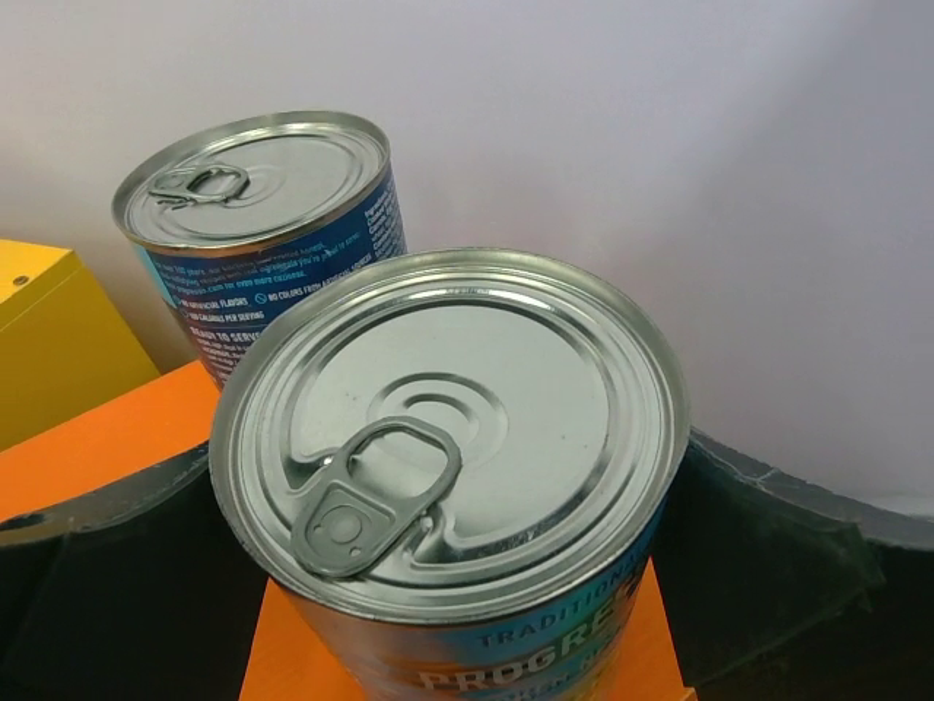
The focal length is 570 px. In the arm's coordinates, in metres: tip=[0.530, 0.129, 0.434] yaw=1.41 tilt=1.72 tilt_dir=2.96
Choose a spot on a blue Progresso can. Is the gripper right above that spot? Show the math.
Blue Progresso can: at (257, 211)
Going straight down, the gripper lands at: (459, 416)
Error right in the picture ≈ -0.056 m
Error up in the picture ≈ 0.053 m
Picture right, in the arm's axes = (cos(yaw), sin(yaw)) = (cos(1.41), sin(1.41)) = (0.160, 0.987)
Picture up, in the arm's axes = (-sin(yaw), cos(yaw)) = (-0.987, 0.160)
Move = error right × picture right + error up × picture up = -0.056 × (0.160, 0.987) + 0.053 × (-0.987, 0.160) = (-0.061, -0.047) m
New position = tip + move = (0.530, 0.129) + (-0.061, -0.047) = (0.469, 0.082) m
Length of the move = √((-0.061)² + (-0.047)²) = 0.077 m
Lined up (within 0.02 m)? 0.077 ≥ 0.02, so no
